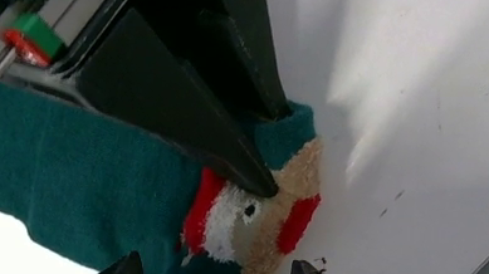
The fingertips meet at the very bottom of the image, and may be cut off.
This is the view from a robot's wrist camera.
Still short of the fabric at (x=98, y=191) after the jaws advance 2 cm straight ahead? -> Yes
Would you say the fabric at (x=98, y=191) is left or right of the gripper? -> Left
